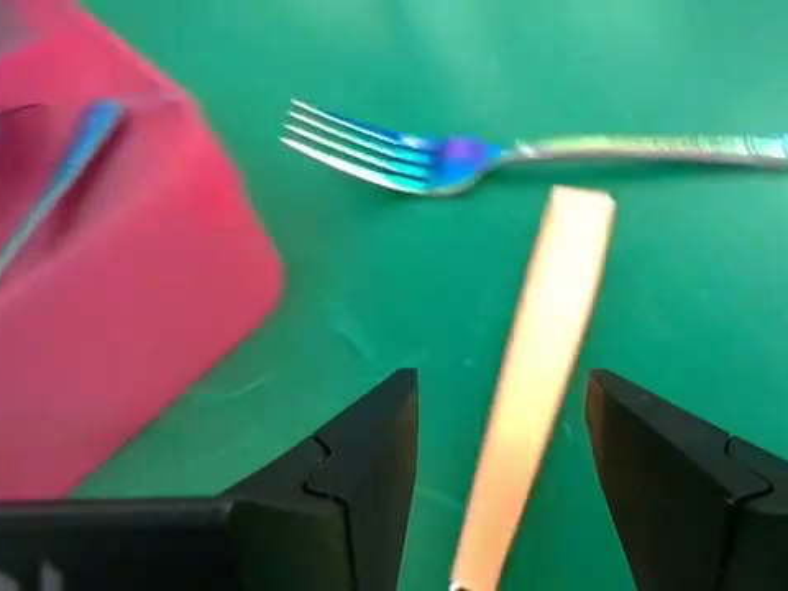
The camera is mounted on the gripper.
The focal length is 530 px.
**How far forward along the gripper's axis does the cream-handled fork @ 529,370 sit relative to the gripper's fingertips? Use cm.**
3.1

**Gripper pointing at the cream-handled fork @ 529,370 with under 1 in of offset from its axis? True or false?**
true

